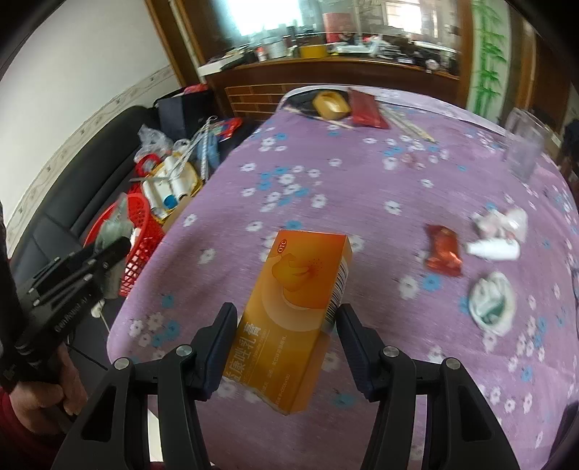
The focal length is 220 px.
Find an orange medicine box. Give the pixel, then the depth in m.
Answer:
(300,307), 0.112 m

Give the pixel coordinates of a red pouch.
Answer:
(366, 105)

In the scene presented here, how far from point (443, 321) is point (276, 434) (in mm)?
206

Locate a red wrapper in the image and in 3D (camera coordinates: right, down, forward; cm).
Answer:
[443,249], at (17.2, -0.1, 19.8)

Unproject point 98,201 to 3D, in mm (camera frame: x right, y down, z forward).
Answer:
(-965, -250, 822)

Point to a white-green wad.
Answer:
[492,303]

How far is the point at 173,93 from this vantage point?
3.154ft

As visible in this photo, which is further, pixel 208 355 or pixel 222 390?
pixel 222 390

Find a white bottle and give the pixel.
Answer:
[494,249]

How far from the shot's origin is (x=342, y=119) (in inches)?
16.50

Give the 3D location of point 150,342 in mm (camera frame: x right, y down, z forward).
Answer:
(-174, 120, 230)

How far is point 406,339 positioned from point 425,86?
812 mm

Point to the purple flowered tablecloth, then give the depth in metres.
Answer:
(325, 188), 0.314 metres

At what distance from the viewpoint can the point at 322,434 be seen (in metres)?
0.153

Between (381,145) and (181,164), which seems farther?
(181,164)

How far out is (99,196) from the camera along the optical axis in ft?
2.698

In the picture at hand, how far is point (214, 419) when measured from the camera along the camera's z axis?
0.173m

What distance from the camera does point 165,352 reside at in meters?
0.222

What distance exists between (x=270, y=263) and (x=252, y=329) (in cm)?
4.1

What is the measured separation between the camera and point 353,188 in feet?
1.001

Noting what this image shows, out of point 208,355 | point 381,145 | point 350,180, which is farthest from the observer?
point 381,145

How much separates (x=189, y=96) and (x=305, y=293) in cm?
121.4

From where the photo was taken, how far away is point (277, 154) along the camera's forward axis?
1.257 ft
